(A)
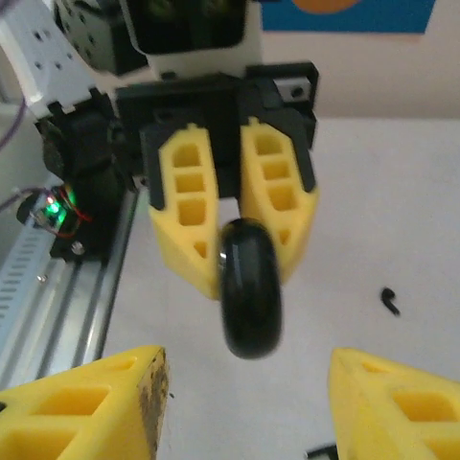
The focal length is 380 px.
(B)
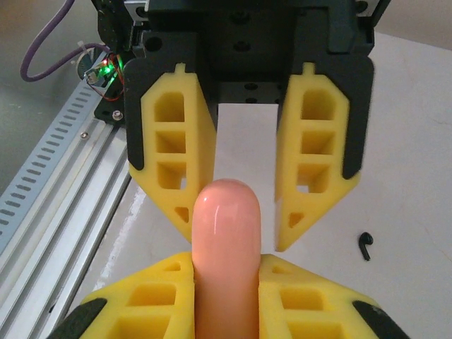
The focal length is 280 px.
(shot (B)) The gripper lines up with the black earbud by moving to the right.
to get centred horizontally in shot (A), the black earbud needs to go left.
